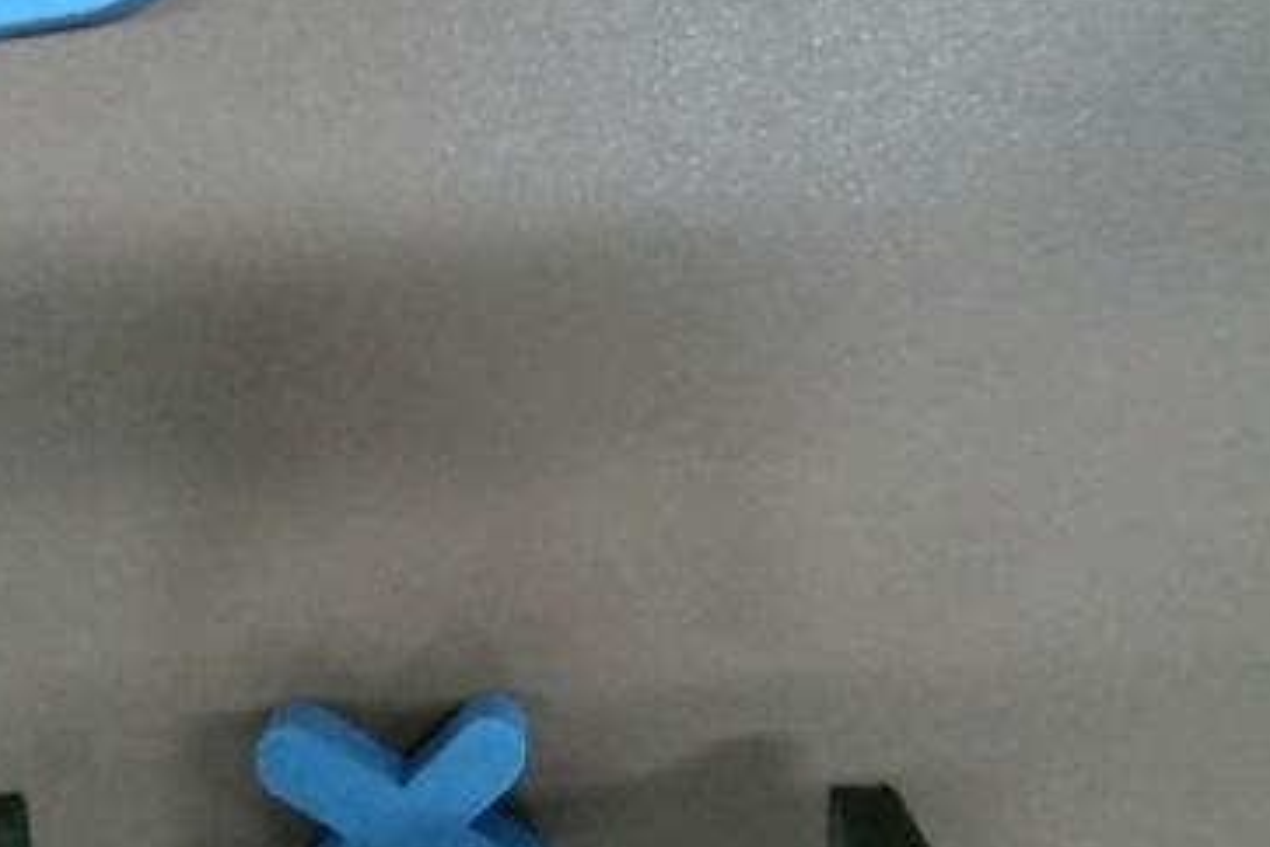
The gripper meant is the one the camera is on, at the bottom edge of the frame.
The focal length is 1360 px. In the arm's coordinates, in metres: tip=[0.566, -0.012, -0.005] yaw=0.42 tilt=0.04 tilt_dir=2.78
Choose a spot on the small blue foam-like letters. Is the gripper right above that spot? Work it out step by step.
Small blue foam-like letters: at (404, 820)
Spot straight below the gripper: (432, 813)
Offset right in the image ≈ -0.003 m
Offset up in the image ≈ 0.003 m
Image right, in the arm's axes = (cos(yaw), sin(yaw)) = (cos(0.42), sin(0.42)) = (0.913, 0.408)
Image up, in the arm's axes = (-sin(yaw), cos(yaw)) = (-0.408, 0.913)
Move = offset right · image right + offset up · image up = -0.003 · (0.913, 0.408) + 0.003 · (-0.408, 0.913) = (-0.004, 0.002) m
New position = tip + move = (0.566, -0.012) + (-0.004, 0.002) = (0.562, -0.010) m
Distance to move = √((-0.004)² + 0.002²) = 0.004 m
Lined up (within 0.02 m)? 0.004 < 0.02, so yes
